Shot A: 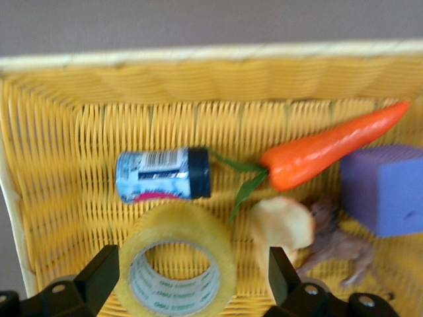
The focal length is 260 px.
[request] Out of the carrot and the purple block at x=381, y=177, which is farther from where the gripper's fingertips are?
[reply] The purple block.
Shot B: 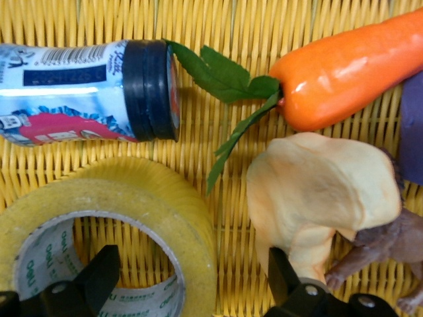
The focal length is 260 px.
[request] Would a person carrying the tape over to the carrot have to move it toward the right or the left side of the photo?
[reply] Right.
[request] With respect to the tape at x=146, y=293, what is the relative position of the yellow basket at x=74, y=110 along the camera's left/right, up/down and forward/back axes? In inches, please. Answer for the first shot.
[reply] 2.5 inches left, 7.0 inches up, 0.4 inches back.
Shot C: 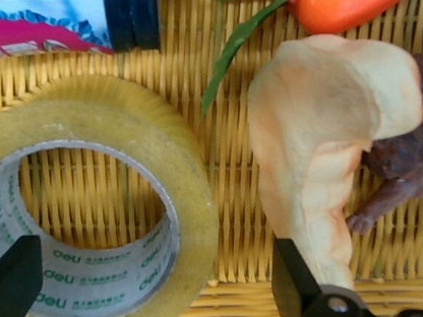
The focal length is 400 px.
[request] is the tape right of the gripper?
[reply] No.
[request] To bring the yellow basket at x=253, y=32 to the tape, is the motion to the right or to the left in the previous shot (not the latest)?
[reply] Left.
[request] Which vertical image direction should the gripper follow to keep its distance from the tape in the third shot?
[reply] Up.
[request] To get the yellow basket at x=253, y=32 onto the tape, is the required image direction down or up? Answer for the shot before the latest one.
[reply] Down.
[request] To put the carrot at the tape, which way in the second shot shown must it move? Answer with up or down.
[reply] Down.
